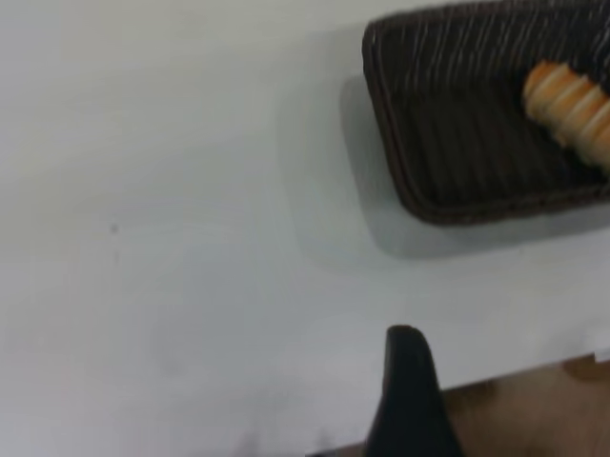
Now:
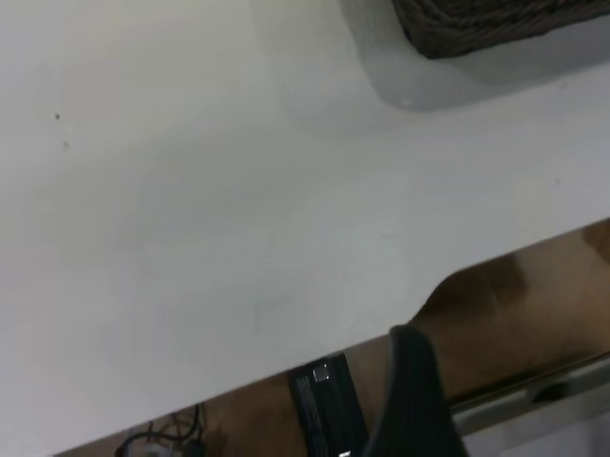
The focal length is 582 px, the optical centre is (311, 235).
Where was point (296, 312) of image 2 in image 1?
[291, 421]
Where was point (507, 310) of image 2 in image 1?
[476, 413]
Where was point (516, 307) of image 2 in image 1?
[484, 410]
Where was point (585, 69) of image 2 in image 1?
[543, 239]
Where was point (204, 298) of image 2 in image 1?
[215, 401]
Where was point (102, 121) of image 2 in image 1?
[148, 241]
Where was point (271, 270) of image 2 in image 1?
[273, 382]
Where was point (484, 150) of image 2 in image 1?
[456, 298]
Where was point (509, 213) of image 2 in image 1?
[473, 353]
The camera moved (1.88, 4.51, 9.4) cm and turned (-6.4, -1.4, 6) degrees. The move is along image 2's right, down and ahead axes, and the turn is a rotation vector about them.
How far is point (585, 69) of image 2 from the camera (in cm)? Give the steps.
Same point in image 1: (543, 239)
Lens distortion: small
Without the rotation = (543, 239) rotated by (6.4, 1.4, -6) degrees = (557, 148)
Parallax in y = 148 − 69 = 79 px
Pixels from centre = 148 − 235 = -87 px
Depth = (focal length × move down − pixels from centre × move ahead) ÷ parallax = (582 × 4.51 − (-87) × 9.4) ÷ 79 = (2624.82 − (-817.8)) ÷ 79 = 3442.62 ÷ 79 = 43.6 cm
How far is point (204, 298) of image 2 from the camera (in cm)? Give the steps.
Same point in image 1: (215, 401)
Lens distortion: small
Without the rotation = (215, 401) rotated by (6.4, 1.4, -6) degrees = (246, 340)
Parallax in x = 246 − 204 = 42 px
Pixels from centre = 246 − 311 = -65 px
Depth = (focal length × move right − pixels from centre × move ahead) ÷ parallax = (582 × 1.88 − (-65) × 9.4) ÷ 42 = (1094.16 − (-611)) ÷ 42 = 1705.16 ÷ 42 = 40.6 cm
